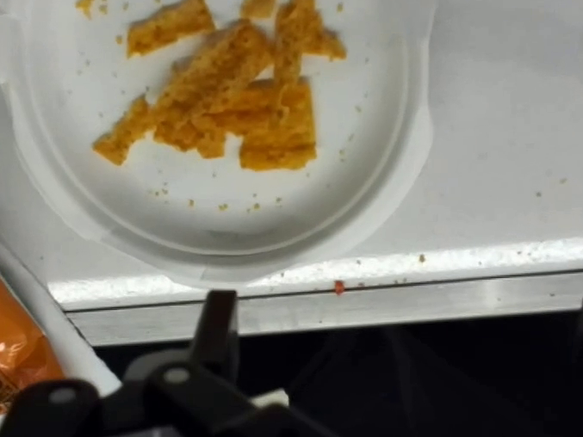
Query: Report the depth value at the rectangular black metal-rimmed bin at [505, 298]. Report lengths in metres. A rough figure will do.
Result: 0.25
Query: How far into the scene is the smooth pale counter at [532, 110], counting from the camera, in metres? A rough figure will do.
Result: 0.23
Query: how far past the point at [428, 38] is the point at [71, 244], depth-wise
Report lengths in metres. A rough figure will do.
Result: 0.05
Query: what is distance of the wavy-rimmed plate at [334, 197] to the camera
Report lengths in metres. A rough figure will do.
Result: 0.23
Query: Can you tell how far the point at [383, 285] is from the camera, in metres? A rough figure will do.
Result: 0.25
